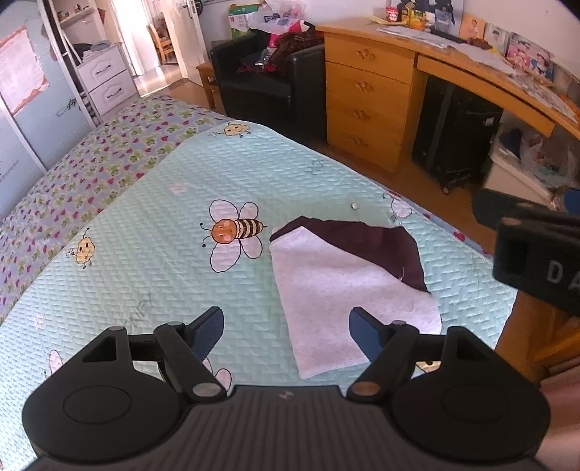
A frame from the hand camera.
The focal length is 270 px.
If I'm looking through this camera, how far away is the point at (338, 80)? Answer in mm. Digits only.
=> 971
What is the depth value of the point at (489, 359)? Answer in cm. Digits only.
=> 6.5
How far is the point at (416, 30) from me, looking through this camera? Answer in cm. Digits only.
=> 73.8
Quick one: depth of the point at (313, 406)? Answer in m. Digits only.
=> 0.055
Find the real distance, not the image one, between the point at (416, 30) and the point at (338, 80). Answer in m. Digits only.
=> 0.430
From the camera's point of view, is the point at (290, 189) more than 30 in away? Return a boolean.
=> False
